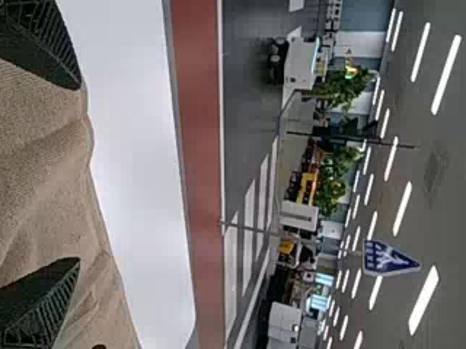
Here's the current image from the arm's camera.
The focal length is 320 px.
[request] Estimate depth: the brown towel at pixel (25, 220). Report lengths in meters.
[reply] ~0.255 meters
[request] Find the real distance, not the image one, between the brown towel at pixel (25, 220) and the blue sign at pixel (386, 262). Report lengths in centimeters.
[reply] ~328.1 centimeters
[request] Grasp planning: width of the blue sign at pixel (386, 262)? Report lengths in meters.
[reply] ~0.416 meters
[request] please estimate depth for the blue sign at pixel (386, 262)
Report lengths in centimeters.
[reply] ~288.8 centimeters
